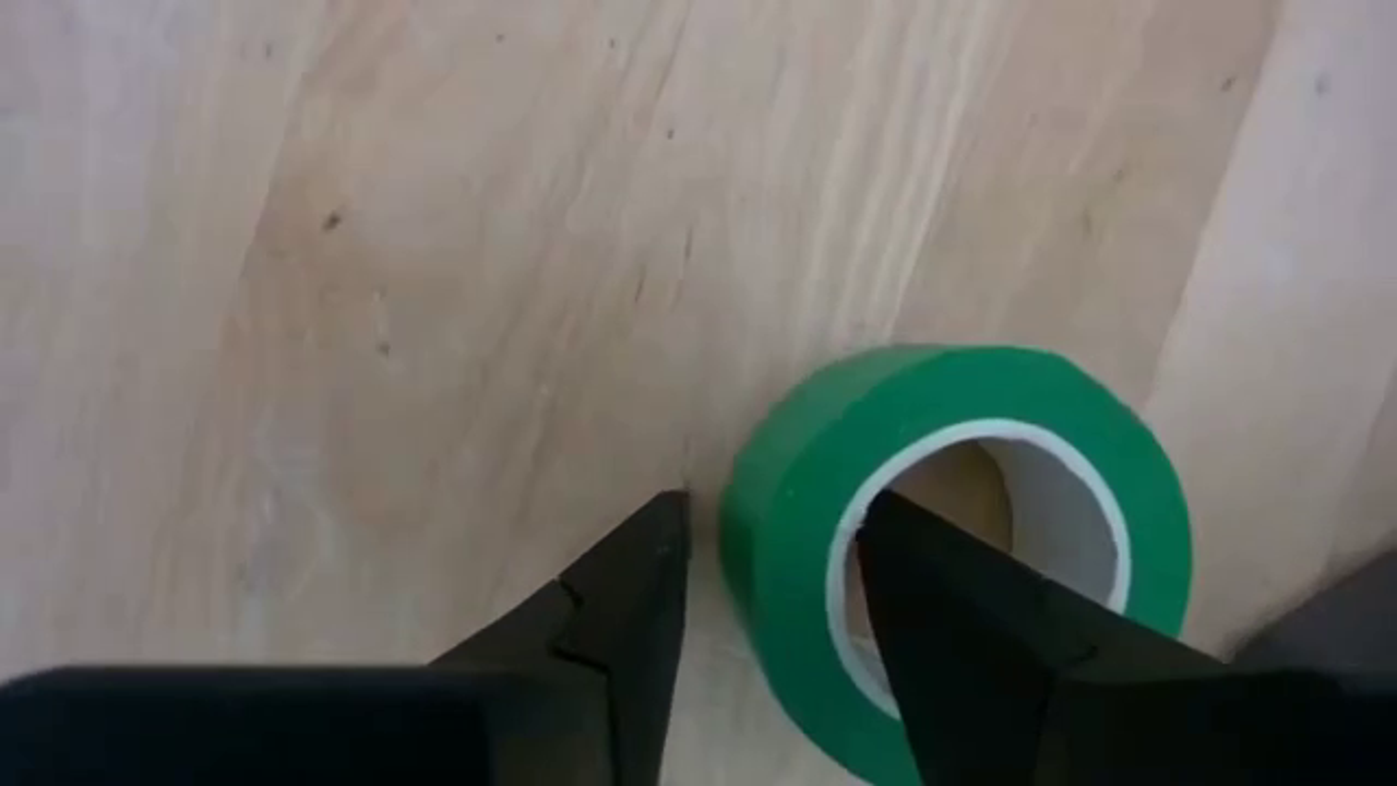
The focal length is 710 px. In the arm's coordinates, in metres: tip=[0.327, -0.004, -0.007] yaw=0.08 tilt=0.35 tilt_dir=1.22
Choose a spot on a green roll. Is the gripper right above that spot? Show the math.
Green roll: pixel (900, 402)
Where the gripper would land: (769, 516)
Offset right in the picture: about 0.011 m
Offset up in the picture: about 0.019 m
Picture right, in the arm's axes = (cos(yaw), sin(yaw)) = (cos(0.08), sin(0.08)) = (0.997, 0.080)
Picture up, in the arm's axes = (-sin(yaw), cos(yaw)) = (-0.080, 0.997)
Move = offset right * picture right + offset up * picture up = 0.011 * (0.997, 0.080) + 0.019 * (-0.080, 0.997) = (0.009, 0.020) m
New position = tip + move = (0.327, -0.004) + (0.009, 0.020) = (0.336, 0.016) m
Distance to move = sqrt(0.009^2 + 0.020^2) = 0.022 m
Lined up (within 0.02 m)? 0.022 >= 0.02, so no
